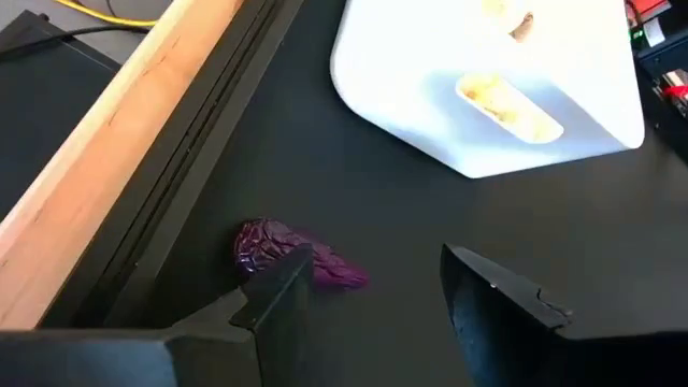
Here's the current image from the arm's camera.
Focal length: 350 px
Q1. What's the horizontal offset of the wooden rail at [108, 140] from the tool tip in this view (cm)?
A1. 8.5cm to the left.

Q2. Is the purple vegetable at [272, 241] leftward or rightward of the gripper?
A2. Left.

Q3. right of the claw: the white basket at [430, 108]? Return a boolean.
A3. True

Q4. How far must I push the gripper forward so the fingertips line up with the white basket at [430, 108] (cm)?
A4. About 7.5cm.

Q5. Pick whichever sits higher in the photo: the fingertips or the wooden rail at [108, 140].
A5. The wooden rail at [108, 140].

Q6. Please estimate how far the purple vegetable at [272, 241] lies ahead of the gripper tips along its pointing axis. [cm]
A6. About 2.1cm.

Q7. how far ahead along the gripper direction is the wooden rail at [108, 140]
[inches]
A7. About 0.4in.

